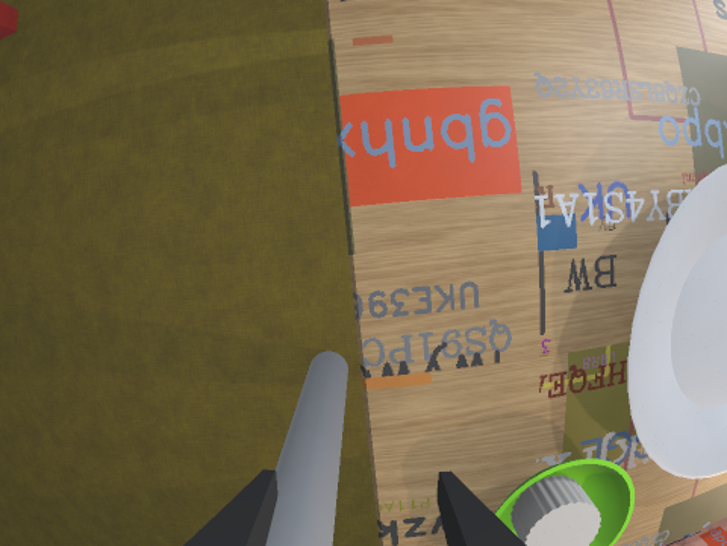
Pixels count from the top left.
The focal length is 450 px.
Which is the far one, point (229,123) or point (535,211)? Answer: point (229,123)
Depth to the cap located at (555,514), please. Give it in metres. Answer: 0.182 meters
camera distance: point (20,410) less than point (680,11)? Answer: no
